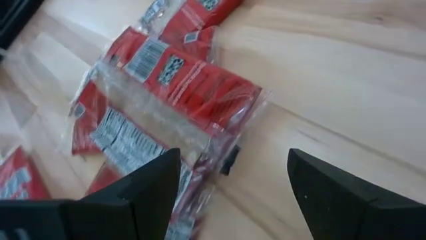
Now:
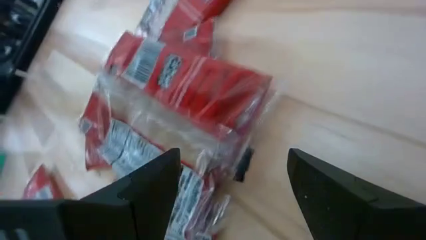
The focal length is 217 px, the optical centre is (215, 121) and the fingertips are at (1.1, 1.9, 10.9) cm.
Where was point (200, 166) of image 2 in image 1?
[191, 158]
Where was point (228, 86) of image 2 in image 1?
[224, 91]
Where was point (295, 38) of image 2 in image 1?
[285, 55]
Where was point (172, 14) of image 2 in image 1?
[175, 16]
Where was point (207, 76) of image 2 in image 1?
[205, 79]
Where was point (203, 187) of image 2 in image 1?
[191, 177]
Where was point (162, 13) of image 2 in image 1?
[164, 14]
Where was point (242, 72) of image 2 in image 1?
[237, 80]
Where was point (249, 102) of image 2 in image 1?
[241, 107]
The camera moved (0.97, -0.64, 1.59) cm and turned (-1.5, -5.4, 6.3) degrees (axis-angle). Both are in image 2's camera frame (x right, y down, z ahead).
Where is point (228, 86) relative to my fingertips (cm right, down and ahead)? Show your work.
In image 1: (224, 91)
Lens distortion: small
With the camera's turn undone = (224, 91) rotated by (1.5, 5.4, -6.3) degrees = (241, 83)
Parallax in x = 241 − 228 = 13 px
Pixels from centre = 241 − 215 = 26 px
Depth = (focal length × move right − pixels from centre × move ahead) / parallax = (217 × 0.97 − 26 × 1.59) / 13 = (210.49 − 41.34) / 13 = 169.15 / 13 = 13.0 cm
Right of the camera = (x − centre x) × depth / focal length = (228 − 215) × 13.0 / 217 = 0.8 cm
Down from the camera = (y − centre y) × depth / focal length = (86 − 121) × 13.0 / 217 = -2.1 cm
From the fingertips = (right, down, depth) − fingertips = (0.8, -2.1, 13.0) − (1.1, 1.9, 10.9) = (-0.3, -4.0, 2.1) cm
Is that point where the fingertips would close? no
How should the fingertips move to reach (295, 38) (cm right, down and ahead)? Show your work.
In image 1: (285, 55)
Lens distortion: small
With the camera's turn undone = (285, 55) rotated by (1.5, 5.4, -6.3) degrees = (301, 38)
Parallax in x = 301 − 295 = 6 px, too small to triangulate
Depth by eye ≈ 14.5 cm
Right of the camera = (x − centre x) × depth / focal length = (295 − 215) × 14.5 / 217 = 5.3 cm
Down from the camera = (y − centre y) × depth / focal length = (38 − 121) × 14.5 / 217 = -5.5 cm
From the fingertips = (right, down, depth) − fingertips = (5.3, -5.5, 14.5) − (1.1, 1.9, 10.9) = (4.2, -7.4, 3.6) cm
Is that point where the fingertips would close? no
